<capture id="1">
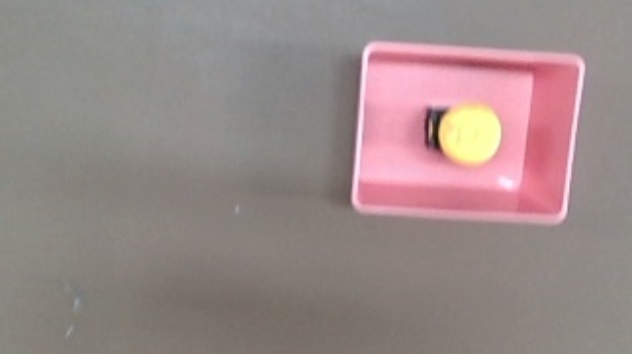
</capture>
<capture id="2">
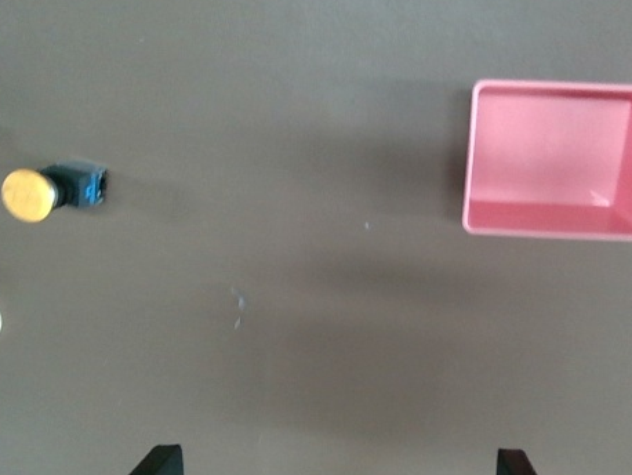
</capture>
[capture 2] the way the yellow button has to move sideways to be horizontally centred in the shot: right.
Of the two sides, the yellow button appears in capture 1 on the right.
